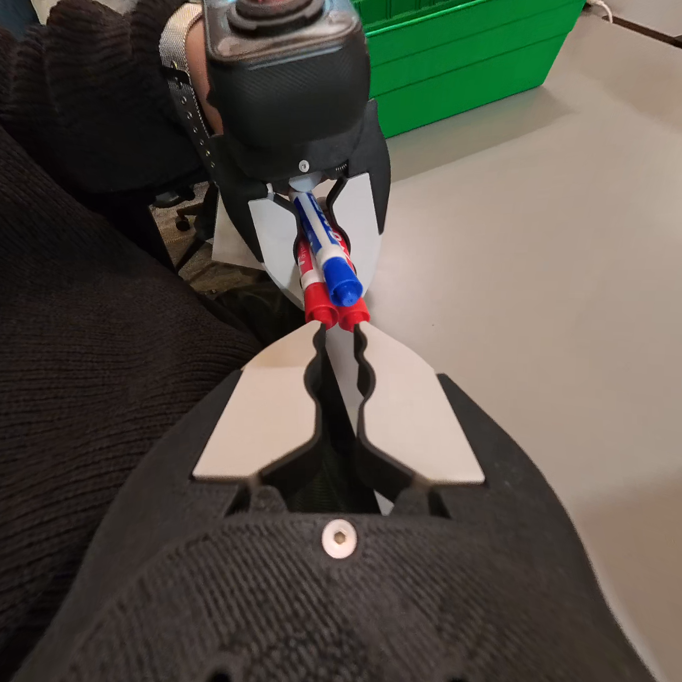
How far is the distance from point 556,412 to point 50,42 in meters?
0.422

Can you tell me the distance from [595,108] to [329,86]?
463mm

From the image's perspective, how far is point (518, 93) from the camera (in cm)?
37.8

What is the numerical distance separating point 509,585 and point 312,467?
0.147ft

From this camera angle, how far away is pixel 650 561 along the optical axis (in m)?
0.149

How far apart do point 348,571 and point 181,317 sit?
215 millimetres

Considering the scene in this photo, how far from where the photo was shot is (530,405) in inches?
7.58

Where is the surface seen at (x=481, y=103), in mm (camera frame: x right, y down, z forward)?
(180, -304, 366)

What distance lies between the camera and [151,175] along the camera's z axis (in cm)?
25.7

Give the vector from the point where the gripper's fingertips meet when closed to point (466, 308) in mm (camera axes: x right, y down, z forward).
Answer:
(103, -20, 88)

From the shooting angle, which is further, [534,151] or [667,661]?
[534,151]

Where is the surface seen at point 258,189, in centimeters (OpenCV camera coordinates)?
(-4.8, -8.7, 16.5)

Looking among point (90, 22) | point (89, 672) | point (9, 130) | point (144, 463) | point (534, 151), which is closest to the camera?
point (89, 672)

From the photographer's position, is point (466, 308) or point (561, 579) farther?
point (466, 308)

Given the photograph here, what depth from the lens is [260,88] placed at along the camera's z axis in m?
0.072

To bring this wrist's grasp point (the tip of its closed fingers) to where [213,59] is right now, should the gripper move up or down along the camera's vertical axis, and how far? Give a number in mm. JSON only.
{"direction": "up", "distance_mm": 62}

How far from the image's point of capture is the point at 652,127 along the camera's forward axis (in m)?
0.316

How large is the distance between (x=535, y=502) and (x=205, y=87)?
25.8 cm

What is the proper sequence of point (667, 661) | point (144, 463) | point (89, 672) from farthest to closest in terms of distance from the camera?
point (667, 661), point (144, 463), point (89, 672)

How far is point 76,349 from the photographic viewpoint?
161 mm

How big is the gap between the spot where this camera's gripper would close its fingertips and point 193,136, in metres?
0.179

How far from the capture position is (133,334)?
19.0 centimetres

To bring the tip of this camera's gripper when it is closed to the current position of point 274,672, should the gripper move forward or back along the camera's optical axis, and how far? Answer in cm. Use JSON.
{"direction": "back", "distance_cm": 10.9}

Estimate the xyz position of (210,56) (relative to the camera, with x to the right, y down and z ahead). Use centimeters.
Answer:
(-3.2, -7.0, 7.0)

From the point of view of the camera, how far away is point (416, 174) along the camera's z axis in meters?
0.322

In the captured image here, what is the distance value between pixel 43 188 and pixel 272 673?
0.289m
